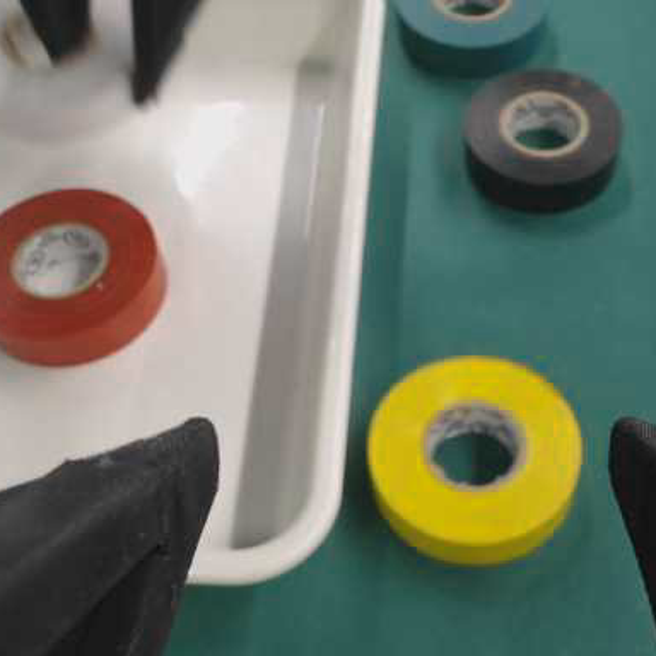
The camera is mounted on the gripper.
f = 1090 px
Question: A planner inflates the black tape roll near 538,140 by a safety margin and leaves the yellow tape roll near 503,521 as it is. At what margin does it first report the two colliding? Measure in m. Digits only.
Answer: 0.09

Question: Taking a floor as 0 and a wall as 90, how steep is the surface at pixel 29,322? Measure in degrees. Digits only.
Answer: 9

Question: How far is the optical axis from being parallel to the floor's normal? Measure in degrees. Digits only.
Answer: 35

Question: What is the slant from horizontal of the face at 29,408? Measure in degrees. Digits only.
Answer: 0

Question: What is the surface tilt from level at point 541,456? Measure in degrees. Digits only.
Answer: 4

